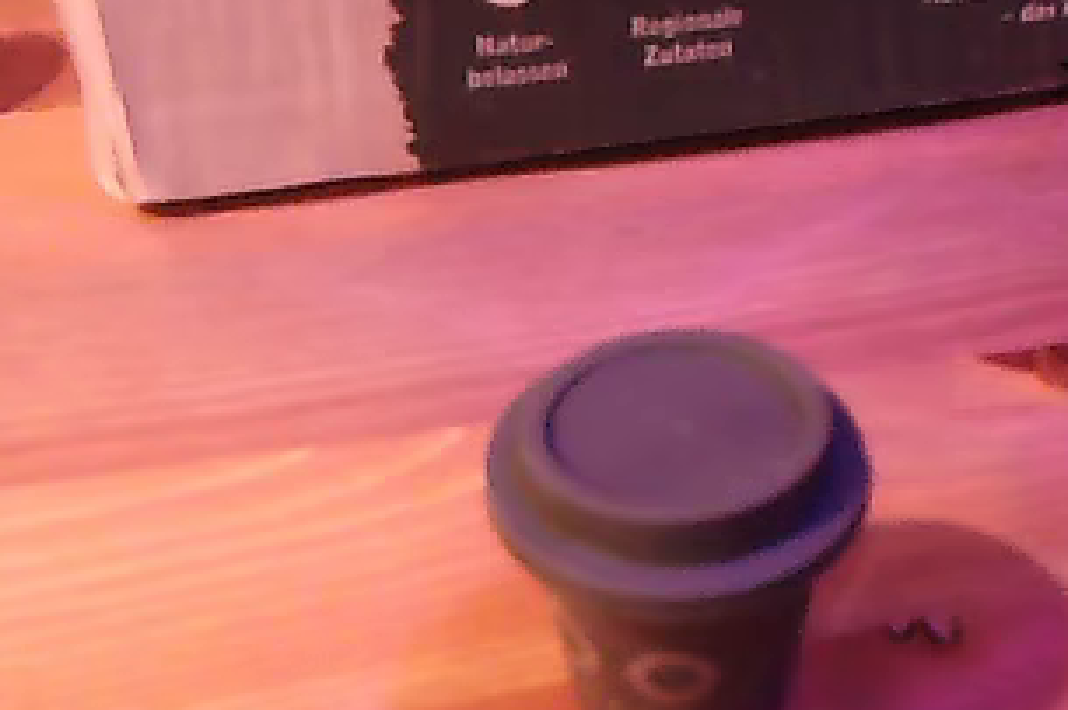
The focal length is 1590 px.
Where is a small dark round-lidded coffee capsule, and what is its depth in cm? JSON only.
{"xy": [677, 480], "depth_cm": 14.1}
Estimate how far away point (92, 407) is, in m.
0.212
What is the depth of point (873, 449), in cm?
20.8
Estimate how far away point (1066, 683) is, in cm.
18.1
